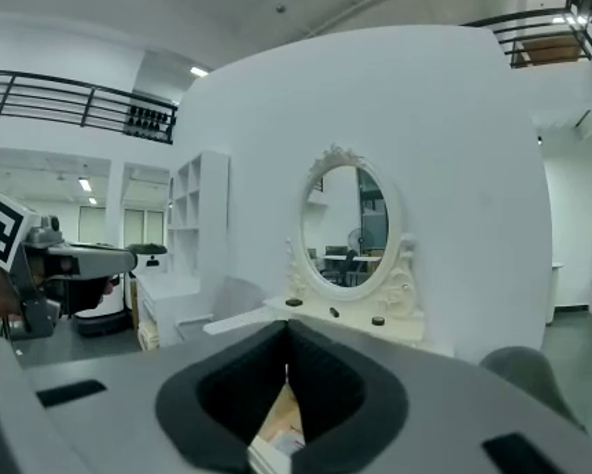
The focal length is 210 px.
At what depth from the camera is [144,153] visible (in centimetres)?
275.3

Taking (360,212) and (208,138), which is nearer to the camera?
(360,212)

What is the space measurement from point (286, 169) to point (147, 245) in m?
2.339

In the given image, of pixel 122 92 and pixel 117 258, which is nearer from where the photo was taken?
pixel 117 258

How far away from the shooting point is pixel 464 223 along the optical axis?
2.032 feet

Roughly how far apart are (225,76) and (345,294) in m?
2.449

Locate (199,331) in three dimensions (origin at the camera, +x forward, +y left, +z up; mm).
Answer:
(1427, 722, -731)

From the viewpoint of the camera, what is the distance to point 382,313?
79.2cm

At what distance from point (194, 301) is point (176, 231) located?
2.953ft

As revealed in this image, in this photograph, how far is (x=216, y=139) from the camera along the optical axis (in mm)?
1849

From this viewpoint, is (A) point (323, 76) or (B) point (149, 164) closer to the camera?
(A) point (323, 76)

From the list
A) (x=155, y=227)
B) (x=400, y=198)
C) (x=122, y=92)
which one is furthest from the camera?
(x=155, y=227)

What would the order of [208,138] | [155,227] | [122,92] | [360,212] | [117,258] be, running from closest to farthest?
1. [117,258]
2. [360,212]
3. [208,138]
4. [122,92]
5. [155,227]

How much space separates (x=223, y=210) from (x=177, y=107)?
305.6 centimetres

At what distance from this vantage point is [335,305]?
92.2 centimetres

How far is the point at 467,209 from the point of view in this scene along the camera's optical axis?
0.612 metres

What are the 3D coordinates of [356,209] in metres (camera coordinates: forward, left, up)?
(0.905, -0.271, 0.121)

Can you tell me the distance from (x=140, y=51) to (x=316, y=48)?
472.8cm

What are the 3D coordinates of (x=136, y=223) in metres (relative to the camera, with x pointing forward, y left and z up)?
(4.297, 3.893, 0.282)

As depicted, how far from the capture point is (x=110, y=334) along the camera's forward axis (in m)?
1.851

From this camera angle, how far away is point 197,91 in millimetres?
2423

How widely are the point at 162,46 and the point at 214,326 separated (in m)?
5.330

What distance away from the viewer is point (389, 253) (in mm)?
778
